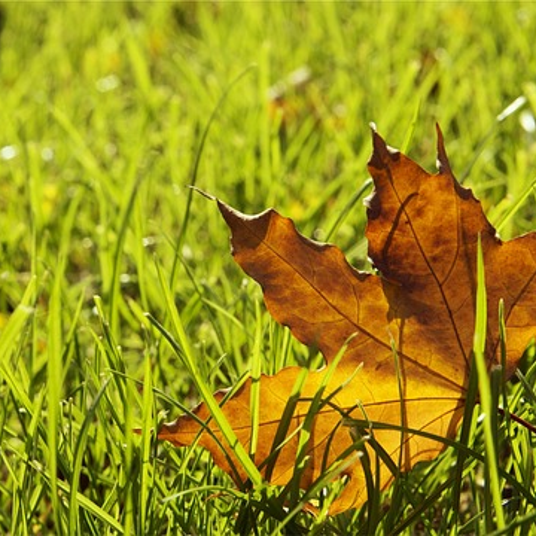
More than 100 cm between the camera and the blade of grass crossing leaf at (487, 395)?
no

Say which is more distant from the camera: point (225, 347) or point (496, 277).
point (225, 347)

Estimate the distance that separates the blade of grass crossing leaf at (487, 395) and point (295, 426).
8.9 cm

